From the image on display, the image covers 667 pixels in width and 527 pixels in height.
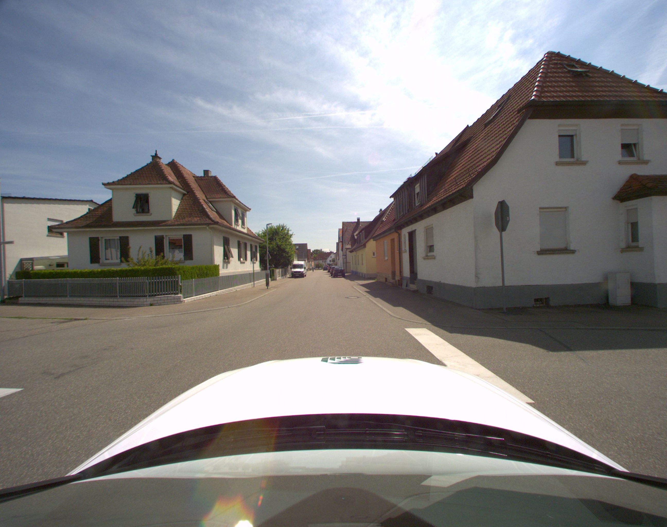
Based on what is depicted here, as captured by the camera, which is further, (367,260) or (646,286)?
(367,260)

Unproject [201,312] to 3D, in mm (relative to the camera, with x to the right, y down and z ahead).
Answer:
(-4941, 1803, 9003)

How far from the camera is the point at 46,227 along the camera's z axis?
1881 cm

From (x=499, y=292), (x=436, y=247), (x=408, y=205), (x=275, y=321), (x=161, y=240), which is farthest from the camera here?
(x=161, y=240)

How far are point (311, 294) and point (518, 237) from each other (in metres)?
9.55

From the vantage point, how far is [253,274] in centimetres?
2110

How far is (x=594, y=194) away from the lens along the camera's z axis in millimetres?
8082

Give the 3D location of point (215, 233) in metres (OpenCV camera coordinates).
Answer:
(-8.16, -1.91, 16.60)

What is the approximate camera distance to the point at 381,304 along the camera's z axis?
9506 mm

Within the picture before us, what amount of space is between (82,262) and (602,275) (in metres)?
26.1

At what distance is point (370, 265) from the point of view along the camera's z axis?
92.1 ft

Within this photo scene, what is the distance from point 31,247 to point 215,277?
1510cm

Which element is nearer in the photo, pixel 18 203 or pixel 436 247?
pixel 436 247

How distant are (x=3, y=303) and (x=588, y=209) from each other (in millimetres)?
25603

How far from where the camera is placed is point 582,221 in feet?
26.4

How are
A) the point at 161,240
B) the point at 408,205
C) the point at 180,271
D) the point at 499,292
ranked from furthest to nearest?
the point at 161,240, the point at 408,205, the point at 180,271, the point at 499,292

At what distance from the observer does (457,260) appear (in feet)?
29.2

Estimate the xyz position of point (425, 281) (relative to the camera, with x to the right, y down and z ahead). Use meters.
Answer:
(4.08, 0.90, 11.67)

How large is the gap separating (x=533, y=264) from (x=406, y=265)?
6.84 meters

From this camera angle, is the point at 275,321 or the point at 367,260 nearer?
the point at 275,321

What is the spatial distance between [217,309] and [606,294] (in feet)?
43.7

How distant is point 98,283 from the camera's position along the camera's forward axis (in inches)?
447

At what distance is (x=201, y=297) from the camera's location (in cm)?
1275
